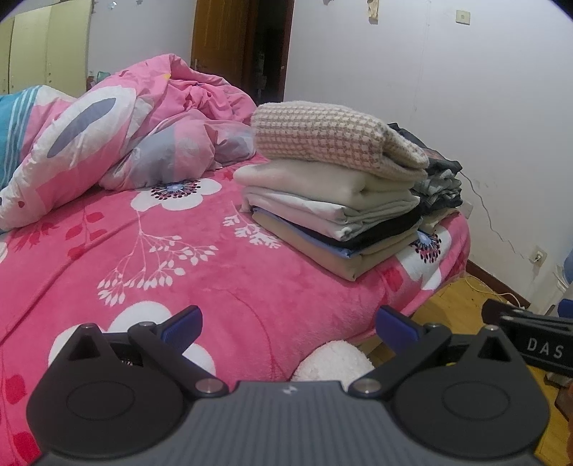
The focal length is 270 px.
| point-to-point distance the point at (174, 189)–the point at (351, 28) (m) | 1.68 |
| sensor-to-point at (279, 56) distance (m) | 2.20 |
| estimated depth of the point at (359, 366) (m) | 0.28 |
| distance camera to the point at (409, 279) (m) | 0.48 |
| the point at (250, 54) vs the point at (174, 189) closest | point at (174, 189) |
| distance camera to the point at (351, 28) (m) | 1.38 |
| range to the point at (474, 199) (m) | 1.23 |
| spatial distance the point at (474, 199) to the point at (409, 279) (m) | 1.14 |
